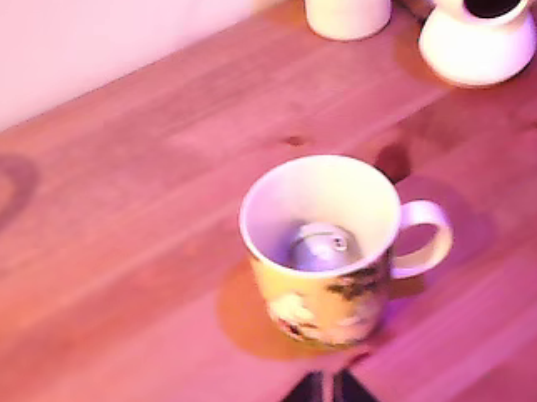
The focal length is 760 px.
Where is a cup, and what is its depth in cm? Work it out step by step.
Location: (324, 309)
Edges: (265, 308), (389, 179)
Span in pixels = √((389 - 265)² + (308 - 179)²) = 179 px
True span ≈ 9.3 cm
Depth = focal length · true span / span in pixels = 760 · 9.3 / 179 = 39.5 cm
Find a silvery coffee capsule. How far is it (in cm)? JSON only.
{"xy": [322, 247], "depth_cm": 42.1}
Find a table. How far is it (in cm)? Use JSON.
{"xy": [92, 374], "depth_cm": 41.6}
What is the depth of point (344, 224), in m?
0.42
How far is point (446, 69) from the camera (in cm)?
54.5
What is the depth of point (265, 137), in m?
0.53
